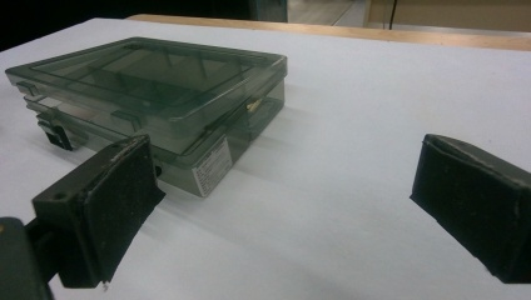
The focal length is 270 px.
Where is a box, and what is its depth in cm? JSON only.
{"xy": [94, 91], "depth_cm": 18.6}
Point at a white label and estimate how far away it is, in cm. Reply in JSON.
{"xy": [211, 171], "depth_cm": 18.3}
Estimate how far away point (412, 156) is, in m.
0.197
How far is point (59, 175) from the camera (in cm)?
21.8
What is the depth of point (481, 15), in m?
1.141
